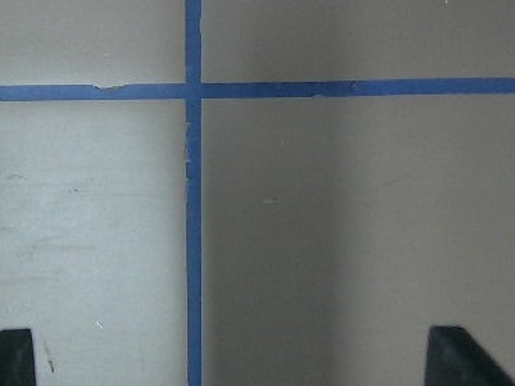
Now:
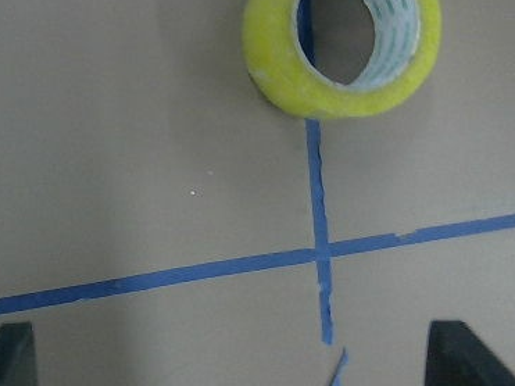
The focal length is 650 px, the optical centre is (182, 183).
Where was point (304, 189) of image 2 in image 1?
out of view
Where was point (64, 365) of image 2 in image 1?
[292, 157]
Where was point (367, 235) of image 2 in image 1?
out of view
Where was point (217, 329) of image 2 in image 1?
[446, 147]
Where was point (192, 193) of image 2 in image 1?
[446, 2]
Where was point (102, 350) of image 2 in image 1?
[329, 148]
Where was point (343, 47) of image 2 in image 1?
out of view
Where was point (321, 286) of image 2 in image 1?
out of view
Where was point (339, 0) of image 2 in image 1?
out of view
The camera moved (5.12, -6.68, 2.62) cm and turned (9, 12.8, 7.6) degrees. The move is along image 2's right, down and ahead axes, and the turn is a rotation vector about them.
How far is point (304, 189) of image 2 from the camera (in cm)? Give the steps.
Match in image 1: out of view, so can't triangulate
Estimated depth: about 43.4 cm
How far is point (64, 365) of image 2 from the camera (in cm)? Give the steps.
Match in image 1: (292, 157)
Lens distortion: small
Corrected for the turn = (292, 157) rotated by (-9, -12.8, -7.6) degrees = (148, 255)
Disparity in y = 255 - 365 = -110 px
Pixels from centre = 255 - 183 = 72 px
Depth = (focal length * move down - pixels from centre * move ahead) / disparity = (650 * (-6.68) - 72 * 2.62) / (-110) = (-4342 - 188.64) / (-110) = -4530.64 / (-110) = 41.2 cm
